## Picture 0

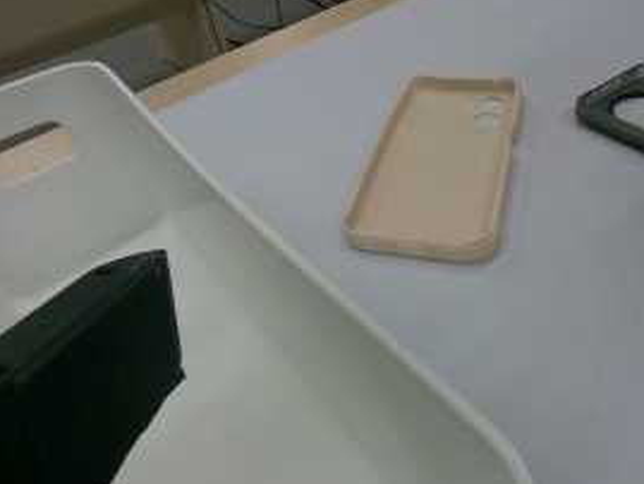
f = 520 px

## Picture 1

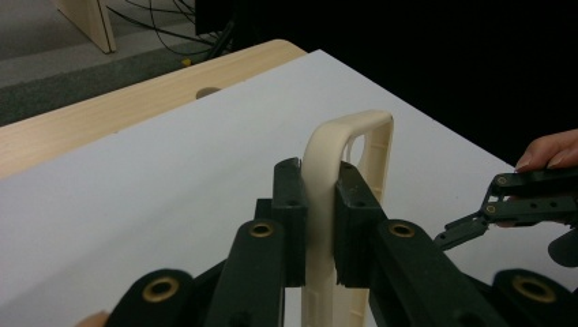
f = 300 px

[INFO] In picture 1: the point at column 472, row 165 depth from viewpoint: 432 millimeters.
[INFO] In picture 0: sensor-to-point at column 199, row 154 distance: 364 millimeters.
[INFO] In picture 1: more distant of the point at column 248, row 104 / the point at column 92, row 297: The point at column 248, row 104.
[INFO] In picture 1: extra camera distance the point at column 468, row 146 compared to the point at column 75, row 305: 235 millimeters.
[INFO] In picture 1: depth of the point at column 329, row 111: 449 millimeters.
